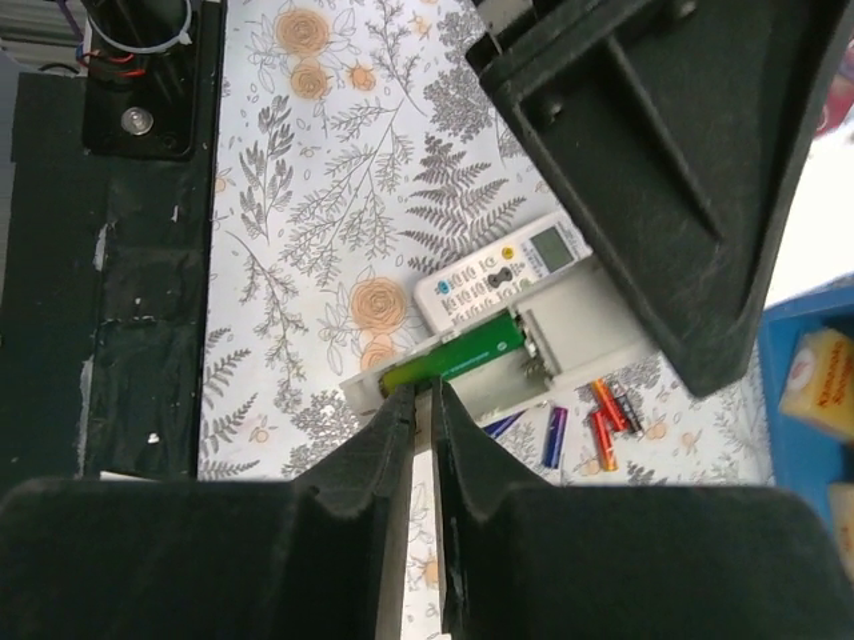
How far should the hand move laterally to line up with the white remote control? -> right by 86 millimeters
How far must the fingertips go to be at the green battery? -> 26 millimeters
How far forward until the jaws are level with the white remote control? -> 202 millimeters
